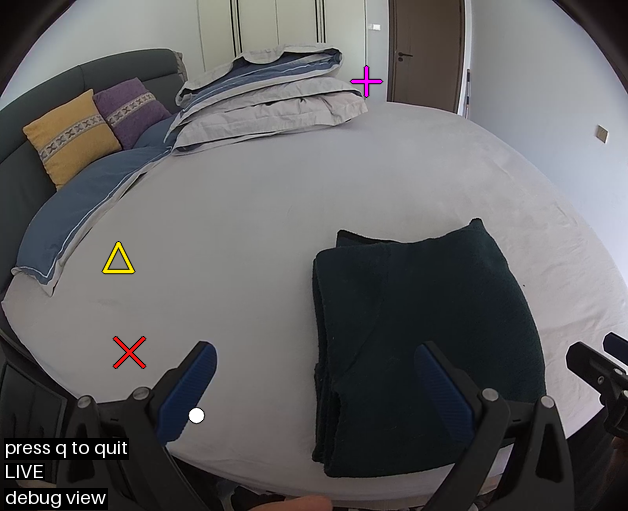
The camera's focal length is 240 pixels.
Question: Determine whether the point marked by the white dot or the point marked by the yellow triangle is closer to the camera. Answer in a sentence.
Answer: Comparing the point marked by the white dot and the point marked by the yellow triangle, the smaller distance from the camera belongs to the point marked by the white dot.

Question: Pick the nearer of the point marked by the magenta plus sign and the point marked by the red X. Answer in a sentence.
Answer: When the point marked by the magenta plus sign and the point marked by the red X are compared by distance to the camera, the closer is the point marked by the red X.

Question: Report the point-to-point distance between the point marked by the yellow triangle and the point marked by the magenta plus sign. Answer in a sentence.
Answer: Measured in 3D, the distance from the point marked by the yellow triangle to the point marked by the magenta plus sign is 2653 mm.

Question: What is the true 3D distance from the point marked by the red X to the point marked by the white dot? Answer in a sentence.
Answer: The segment joining the point marked by the red X and the point marked by the white dot has a length of 128 mm.

